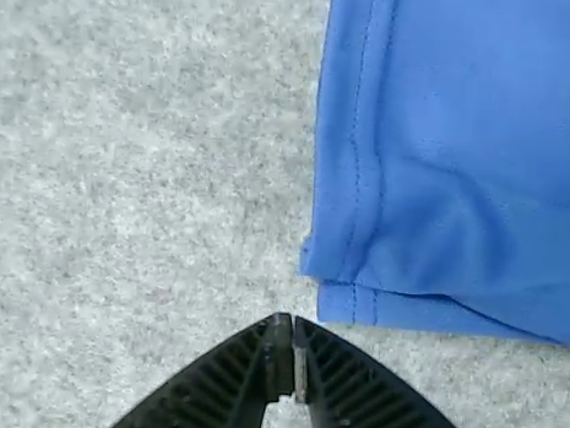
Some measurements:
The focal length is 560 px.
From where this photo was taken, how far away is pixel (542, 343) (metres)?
Close to 0.166 metres.
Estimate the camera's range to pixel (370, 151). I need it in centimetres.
The depth is 15.7 centimetres.
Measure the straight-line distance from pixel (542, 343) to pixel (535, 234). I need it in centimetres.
About 3.5 centimetres apart.
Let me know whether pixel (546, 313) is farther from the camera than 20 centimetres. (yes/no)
No
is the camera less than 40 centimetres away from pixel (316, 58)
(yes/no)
Yes
